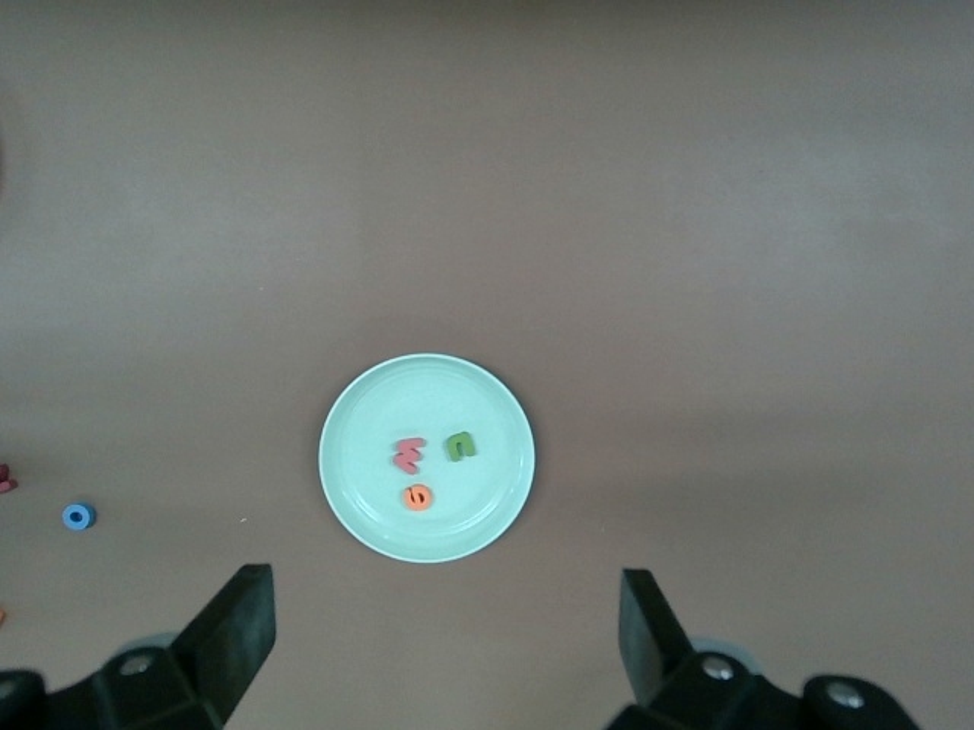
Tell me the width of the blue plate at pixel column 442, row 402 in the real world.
7.7in.
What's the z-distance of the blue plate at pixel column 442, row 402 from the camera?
21.8in.
